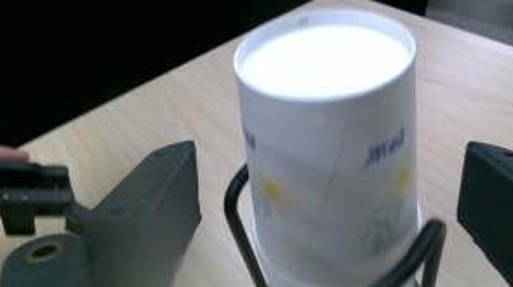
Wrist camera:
width of the top cup in cm?
About 5.4 centimetres.

Camera distance of the top cup in cm?
About 10.4 centimetres.

Give an estimate of the overall length of the top cup. In cm, please.
About 9.8 centimetres.

